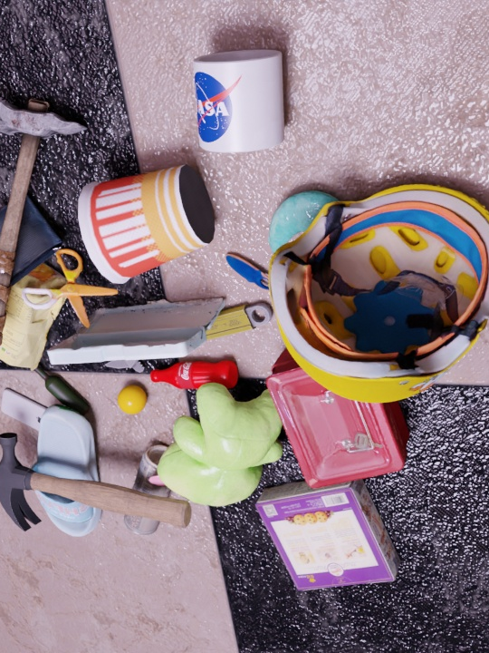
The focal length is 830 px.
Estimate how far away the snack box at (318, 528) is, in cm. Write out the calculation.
Edge pixels: (262, 491), (394, 580)
True size ≈ 20.8 cm
Size in pixels = √((394 − 262)² + (580 − 491)²) = 159 px
Depth = focal length × true size ÷ size in pixels = 830 × 20.8 ÷ 159 = 108.6 cm
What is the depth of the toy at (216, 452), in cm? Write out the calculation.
Edge pixels: (265, 390), (214, 506)
True size ≈ 16.3 cm
Size in pixels = √((265 − 214)² + (506 − 390)²) = 127 px
Depth = focal length × true size ÷ size in pixels = 830 × 16.3 ÷ 127 = 106.5 cm
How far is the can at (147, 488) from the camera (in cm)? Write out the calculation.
Edge pixels: (164, 444), (138, 534)
True size ≈ 13.4 cm
Size in pixels = √((164 − 138)² + (534 − 444)²) = 94 px
Depth = focal length × true size ÷ size in pixels = 830 × 13.4 ÷ 94 = 118.3 cm
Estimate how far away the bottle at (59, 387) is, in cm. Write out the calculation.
Edge pixels: (36, 367), (87, 414)
True size ≈ 9.9 cm
Size in pixels = √((87 − 36)² + (414 − 367)²) = 69 px
Depth = focal length × true size ÷ size in pixels = 830 × 9.9 ÷ 69 = 119.1 cm
